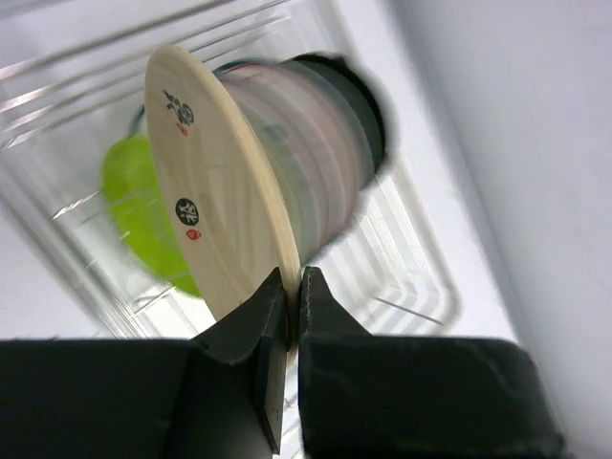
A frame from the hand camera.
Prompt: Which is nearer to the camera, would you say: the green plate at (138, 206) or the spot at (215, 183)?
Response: spot at (215, 183)

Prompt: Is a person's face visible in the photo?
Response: No, there's no face in view.

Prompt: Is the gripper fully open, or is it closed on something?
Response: It is closed on the edge of a cream-coloured plate.

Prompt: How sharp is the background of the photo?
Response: The background looks blurry, with streaks of motion blur.

